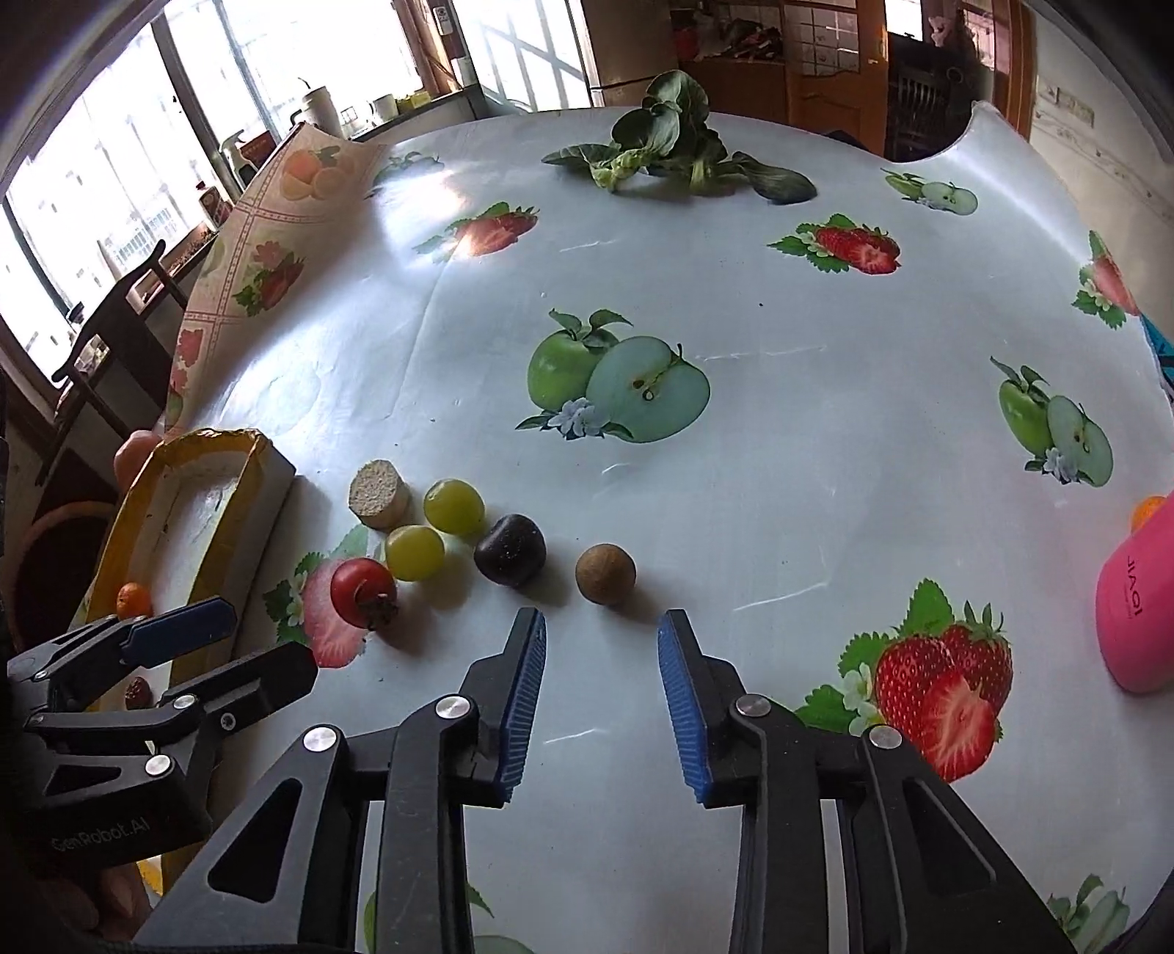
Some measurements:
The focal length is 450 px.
Prompt: How much is the width of the brown nut seen at [605, 574] (centimetres)? A rough figure will do. Answer in a sentence.
Response: In reality, the brown nut seen at [605, 574] is 2 centimetres wide.

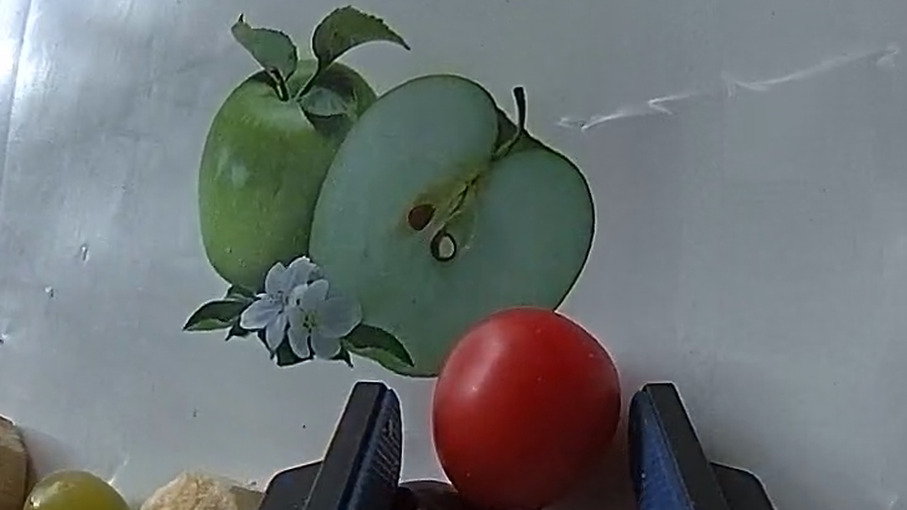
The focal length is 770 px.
Prompt: How much is the width of the tomato seen at [526, 408] (centimetres)? A rough figure will do. Answer in a sentence.
Response: In reality, the tomato seen at [526, 408] is 3 centimetres wide.

